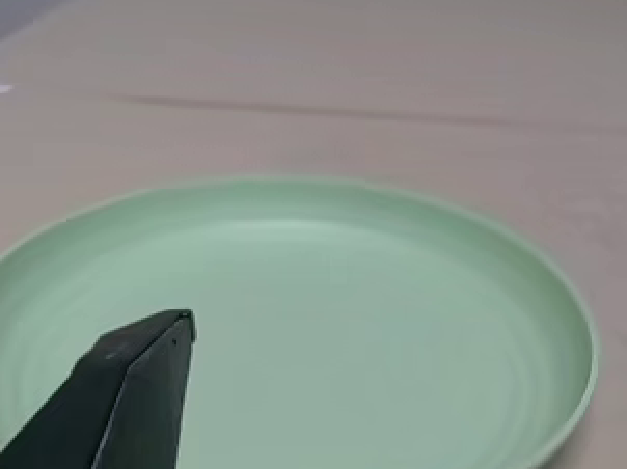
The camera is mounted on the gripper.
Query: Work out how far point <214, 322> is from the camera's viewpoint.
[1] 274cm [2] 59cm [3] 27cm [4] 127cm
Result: 3
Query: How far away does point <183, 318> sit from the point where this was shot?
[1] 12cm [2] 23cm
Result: 1
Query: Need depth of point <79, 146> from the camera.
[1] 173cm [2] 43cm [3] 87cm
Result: 2
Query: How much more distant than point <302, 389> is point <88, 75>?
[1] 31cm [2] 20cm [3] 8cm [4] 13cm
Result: 1
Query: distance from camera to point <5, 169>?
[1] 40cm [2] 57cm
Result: 1
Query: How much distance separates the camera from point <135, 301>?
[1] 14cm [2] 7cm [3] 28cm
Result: 3
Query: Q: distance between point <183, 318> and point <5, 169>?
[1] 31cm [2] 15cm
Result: 1
